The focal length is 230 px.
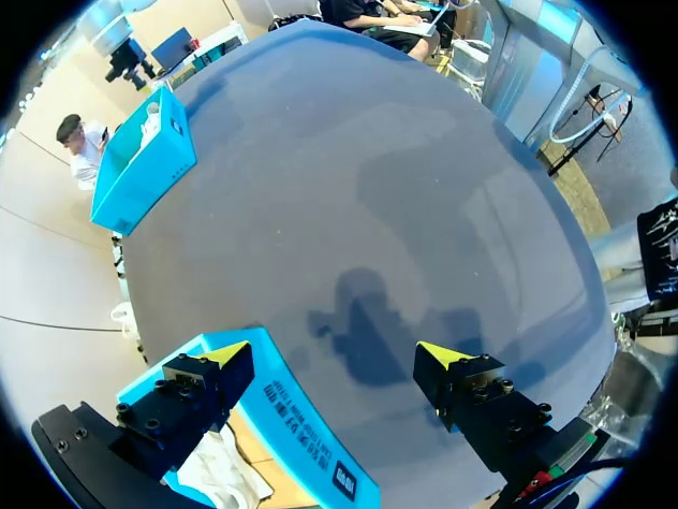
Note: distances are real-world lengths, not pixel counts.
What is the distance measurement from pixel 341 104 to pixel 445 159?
24.4 centimetres

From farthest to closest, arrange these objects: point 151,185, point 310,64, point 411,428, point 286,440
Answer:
point 310,64, point 151,185, point 411,428, point 286,440

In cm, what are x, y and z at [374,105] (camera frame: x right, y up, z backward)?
(7.6, 31.0, -39.7)

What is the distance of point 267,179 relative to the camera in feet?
1.257

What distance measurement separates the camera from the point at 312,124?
1.322 feet

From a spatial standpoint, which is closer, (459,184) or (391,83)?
(459,184)

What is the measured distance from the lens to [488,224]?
313mm

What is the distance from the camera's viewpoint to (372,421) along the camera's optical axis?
269 millimetres

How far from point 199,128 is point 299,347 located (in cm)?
60.7

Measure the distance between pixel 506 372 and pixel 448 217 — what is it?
10.70 inches

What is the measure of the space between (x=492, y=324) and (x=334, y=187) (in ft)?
1.105

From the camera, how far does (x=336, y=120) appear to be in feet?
1.304

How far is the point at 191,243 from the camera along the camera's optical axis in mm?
378

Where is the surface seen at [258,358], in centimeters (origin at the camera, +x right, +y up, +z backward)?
(-10.2, -13.1, -25.3)

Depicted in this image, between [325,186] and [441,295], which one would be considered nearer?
[441,295]

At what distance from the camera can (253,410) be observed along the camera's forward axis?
17.5cm

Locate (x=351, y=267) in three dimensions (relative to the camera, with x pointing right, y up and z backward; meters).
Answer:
(0.018, -0.019, -0.327)

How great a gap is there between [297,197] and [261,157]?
13.2cm

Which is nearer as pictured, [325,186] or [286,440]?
[286,440]

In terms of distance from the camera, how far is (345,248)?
0.335 meters

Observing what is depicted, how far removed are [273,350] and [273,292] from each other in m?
0.088

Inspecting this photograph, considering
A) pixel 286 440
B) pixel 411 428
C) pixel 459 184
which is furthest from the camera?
pixel 459 184

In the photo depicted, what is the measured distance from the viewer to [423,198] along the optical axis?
337mm
